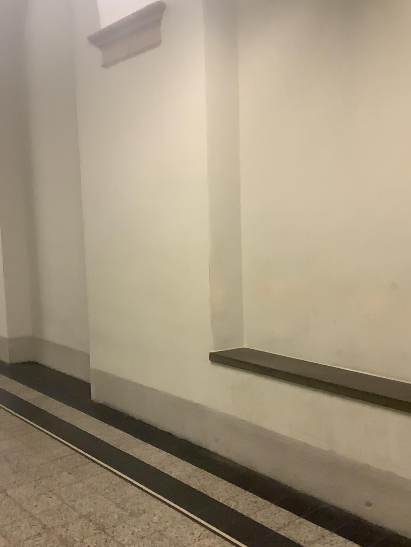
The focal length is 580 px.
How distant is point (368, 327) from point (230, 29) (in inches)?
81.8

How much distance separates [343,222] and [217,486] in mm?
1709

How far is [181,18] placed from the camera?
3904 mm

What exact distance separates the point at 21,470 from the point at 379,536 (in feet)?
7.18

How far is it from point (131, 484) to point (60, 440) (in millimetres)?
933

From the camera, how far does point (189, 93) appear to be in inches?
153

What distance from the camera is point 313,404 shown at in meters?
3.28

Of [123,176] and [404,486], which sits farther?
[123,176]

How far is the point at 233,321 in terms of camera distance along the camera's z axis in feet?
13.3

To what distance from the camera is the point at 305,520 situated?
303 cm

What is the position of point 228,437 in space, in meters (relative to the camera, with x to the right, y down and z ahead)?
(0.15, 1.09, 3.87)

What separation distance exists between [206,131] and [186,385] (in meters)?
1.76

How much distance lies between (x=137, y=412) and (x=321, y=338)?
183cm

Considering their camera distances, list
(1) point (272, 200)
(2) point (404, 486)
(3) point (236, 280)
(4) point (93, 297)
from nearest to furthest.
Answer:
(2) point (404, 486) → (1) point (272, 200) → (3) point (236, 280) → (4) point (93, 297)

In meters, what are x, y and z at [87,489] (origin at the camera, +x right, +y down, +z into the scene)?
(-0.70, 1.28, 3.43)

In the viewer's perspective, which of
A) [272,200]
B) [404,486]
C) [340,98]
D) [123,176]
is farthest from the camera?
[123,176]

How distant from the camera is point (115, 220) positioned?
469cm

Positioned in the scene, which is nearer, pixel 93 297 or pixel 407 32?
pixel 407 32

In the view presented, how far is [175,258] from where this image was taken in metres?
4.12

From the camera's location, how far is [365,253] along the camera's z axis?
3.24 metres

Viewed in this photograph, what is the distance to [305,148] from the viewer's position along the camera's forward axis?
3495 millimetres

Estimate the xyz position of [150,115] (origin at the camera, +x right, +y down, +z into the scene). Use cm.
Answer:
(-39, -114, 420)

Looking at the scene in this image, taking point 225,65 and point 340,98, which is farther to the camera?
point 225,65
